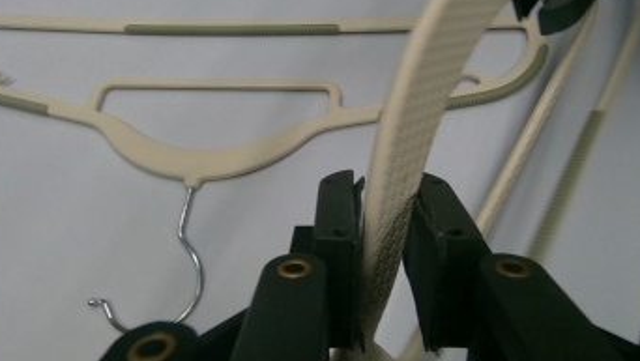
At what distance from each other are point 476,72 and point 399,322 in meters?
0.159

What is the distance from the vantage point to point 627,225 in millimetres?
195

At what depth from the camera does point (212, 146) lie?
0.237 meters

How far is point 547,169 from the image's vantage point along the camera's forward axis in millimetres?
213

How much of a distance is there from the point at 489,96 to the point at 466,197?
69 mm

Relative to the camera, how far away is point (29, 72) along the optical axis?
27.7 centimetres

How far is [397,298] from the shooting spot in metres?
0.189

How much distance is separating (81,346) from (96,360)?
0.010 m

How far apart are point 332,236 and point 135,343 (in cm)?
3.6

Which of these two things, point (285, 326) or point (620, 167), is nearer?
point (285, 326)

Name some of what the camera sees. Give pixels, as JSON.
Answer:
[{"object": "held hanger", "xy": [401, 189]}]

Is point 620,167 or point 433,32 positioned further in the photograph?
point 620,167

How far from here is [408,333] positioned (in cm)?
18.1

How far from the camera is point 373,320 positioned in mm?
87

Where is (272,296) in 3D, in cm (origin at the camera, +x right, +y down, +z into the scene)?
(-0.7, 1.8, 6.3)

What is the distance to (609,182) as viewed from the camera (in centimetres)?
20.7

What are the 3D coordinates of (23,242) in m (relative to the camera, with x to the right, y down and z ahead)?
(-0.154, 0.032, 0.218)

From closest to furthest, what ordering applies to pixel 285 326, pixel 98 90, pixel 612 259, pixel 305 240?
1. pixel 285 326
2. pixel 305 240
3. pixel 612 259
4. pixel 98 90
